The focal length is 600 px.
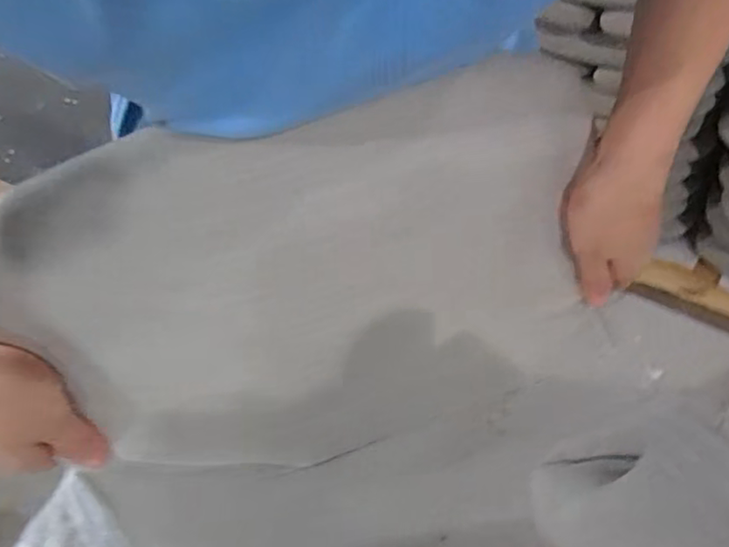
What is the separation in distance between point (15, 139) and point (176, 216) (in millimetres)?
1870

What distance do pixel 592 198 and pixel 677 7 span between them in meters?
0.124

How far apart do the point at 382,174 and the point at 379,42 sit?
137 millimetres

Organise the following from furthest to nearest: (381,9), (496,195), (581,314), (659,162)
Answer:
(581,314)
(496,195)
(659,162)
(381,9)

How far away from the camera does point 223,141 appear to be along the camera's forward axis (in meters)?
0.394

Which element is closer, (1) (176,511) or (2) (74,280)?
(2) (74,280)

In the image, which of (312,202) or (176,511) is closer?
(312,202)

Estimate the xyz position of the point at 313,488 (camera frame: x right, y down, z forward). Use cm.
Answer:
(-3.5, 15.5, 43.7)

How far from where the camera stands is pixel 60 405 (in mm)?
414

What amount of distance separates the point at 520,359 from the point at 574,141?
0.168m

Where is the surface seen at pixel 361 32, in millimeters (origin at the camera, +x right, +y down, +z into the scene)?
(0, -105, 266)

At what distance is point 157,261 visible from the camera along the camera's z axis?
401mm

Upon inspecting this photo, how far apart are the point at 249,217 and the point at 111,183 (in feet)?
0.271

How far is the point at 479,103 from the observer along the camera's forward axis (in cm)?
38.8

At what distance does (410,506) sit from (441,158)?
0.244 meters

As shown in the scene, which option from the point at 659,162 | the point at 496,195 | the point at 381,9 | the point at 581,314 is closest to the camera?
the point at 381,9

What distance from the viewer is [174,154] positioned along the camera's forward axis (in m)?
0.393

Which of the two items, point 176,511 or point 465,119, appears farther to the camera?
point 176,511

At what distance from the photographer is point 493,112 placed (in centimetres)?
39.0

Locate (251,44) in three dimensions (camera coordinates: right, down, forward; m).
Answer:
(-0.047, -0.098, 0.266)

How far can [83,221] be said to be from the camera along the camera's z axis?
0.390 metres

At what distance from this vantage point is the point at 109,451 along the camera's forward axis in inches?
17.82

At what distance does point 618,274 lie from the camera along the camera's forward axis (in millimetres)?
435
